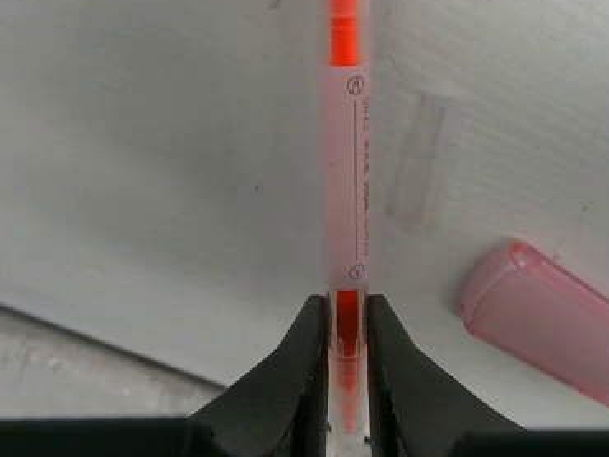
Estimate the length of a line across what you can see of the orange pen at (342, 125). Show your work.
Actual span ≈ 1.0 cm
Edges: (321, 125), (369, 125)
Span in the image = 369 - 321 = 48 px
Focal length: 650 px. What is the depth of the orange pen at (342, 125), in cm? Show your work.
Distance = focal length * actual span / span in the image = 650 * 1.0 / 48 = 13.5 cm
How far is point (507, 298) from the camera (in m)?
0.160
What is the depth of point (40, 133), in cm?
15.8
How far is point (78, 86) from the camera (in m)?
0.152
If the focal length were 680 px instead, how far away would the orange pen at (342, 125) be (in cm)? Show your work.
Distance = focal length * actual span / span in the image = 680 * 1.0 / 48 = 14.2 cm
